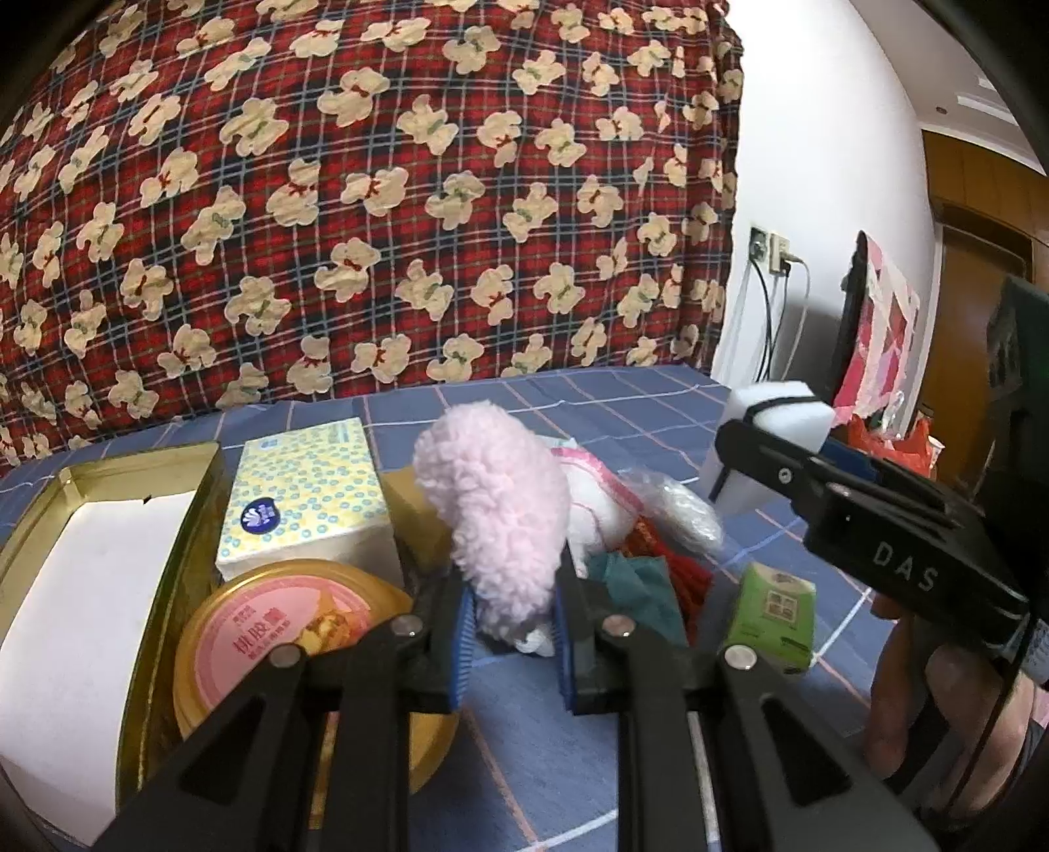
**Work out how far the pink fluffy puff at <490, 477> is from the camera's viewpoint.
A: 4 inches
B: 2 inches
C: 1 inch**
A

